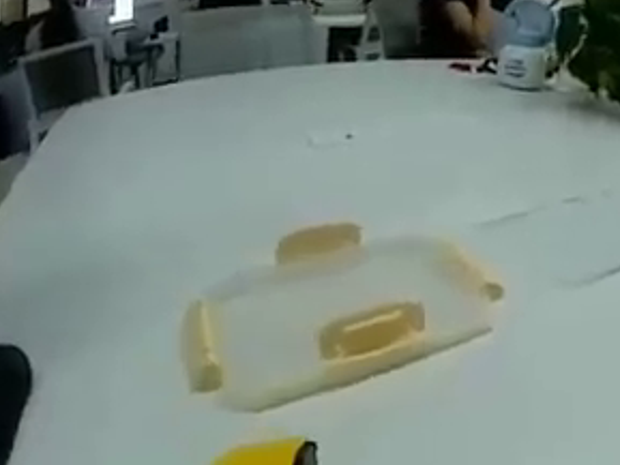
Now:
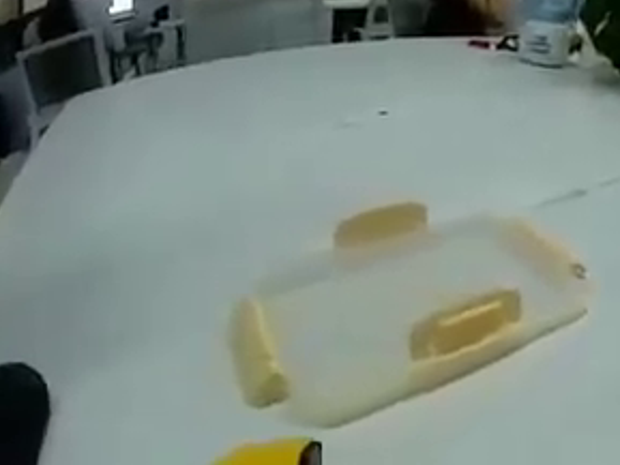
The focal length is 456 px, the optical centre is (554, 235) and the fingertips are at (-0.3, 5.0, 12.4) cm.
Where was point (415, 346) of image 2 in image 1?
[324, 346]
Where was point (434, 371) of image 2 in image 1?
[346, 370]
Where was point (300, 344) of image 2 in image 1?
[237, 342]
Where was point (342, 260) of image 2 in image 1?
[280, 272]
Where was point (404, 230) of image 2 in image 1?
[337, 247]
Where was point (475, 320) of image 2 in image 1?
[374, 328]
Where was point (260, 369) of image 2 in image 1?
[200, 360]
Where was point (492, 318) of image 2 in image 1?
[394, 327]
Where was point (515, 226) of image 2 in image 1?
[443, 246]
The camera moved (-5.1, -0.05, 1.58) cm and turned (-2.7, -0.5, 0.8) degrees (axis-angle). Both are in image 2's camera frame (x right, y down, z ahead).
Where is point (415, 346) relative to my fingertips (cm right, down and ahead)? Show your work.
Same point in image 1: (324, 346)
Lens distortion: too large to triangulate
Depth by eye ≈ 18.4 cm
Right of the camera ≈ -5.9 cm
Down from the camera ≈ 4.7 cm
Offset = (right, down, depth) - fingertips = (-5.9, 4.7, 18.4) - (-0.3, 5.0, 12.4) = (-5.6, -0.3, 6.0) cm
Between the fingers? no
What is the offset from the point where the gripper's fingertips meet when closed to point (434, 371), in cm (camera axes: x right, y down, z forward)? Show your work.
Same point in image 1: (346, 370)
Lens distortion: too large to triangulate
Depth by eye ≈ 19.4 cm
Right of the camera ≈ -5.4 cm
Down from the camera ≈ 6.1 cm
Offset = (right, down, depth) - fingertips = (-5.4, 6.1, 19.4) - (-0.3, 5.0, 12.4) = (-5.1, 1.1, 7.0) cm
Between the fingers? no
